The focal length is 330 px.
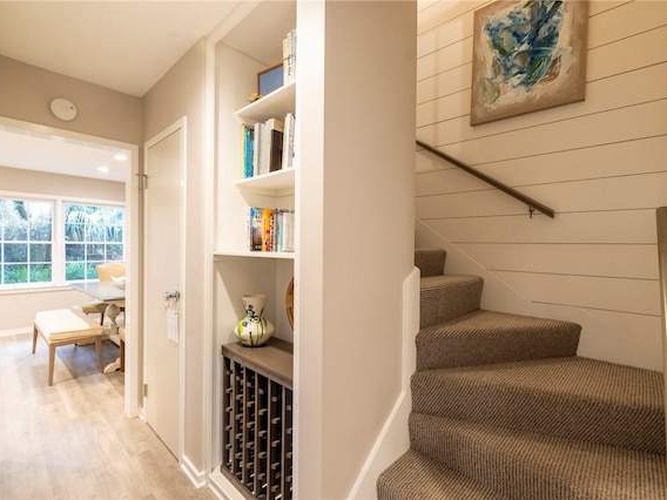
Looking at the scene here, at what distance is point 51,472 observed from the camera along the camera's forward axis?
1.96 m

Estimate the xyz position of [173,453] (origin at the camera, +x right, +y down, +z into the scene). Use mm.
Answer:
(-1053, 1334, 2168)

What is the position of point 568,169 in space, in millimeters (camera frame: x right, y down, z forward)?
(1262, -432, 1827)

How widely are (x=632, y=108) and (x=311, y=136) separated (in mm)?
1624

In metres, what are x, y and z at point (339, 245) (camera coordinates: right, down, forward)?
(0.02, -0.01, 1.18)

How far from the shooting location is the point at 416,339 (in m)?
1.54

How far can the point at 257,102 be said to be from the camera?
5.54 ft

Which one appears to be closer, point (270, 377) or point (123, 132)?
point (270, 377)

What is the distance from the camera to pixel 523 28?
6.46 ft

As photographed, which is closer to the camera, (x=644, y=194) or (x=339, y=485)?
(x=339, y=485)

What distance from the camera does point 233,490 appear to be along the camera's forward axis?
1781 millimetres

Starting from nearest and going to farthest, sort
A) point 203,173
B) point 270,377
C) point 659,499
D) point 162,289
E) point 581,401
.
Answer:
point 659,499, point 581,401, point 270,377, point 203,173, point 162,289

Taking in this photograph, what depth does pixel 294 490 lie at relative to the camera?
1.23 m

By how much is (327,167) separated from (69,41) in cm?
188

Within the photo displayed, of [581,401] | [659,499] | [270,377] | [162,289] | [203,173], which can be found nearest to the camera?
[659,499]

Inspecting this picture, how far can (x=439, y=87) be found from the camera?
2349 mm

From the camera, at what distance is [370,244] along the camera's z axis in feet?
4.31

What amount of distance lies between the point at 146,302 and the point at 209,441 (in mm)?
1178

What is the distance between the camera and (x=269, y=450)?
1601 mm

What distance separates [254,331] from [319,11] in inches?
58.6

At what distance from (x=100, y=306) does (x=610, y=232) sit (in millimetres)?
5396

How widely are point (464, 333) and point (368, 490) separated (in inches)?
30.6

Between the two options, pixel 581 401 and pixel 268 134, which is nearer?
pixel 581 401
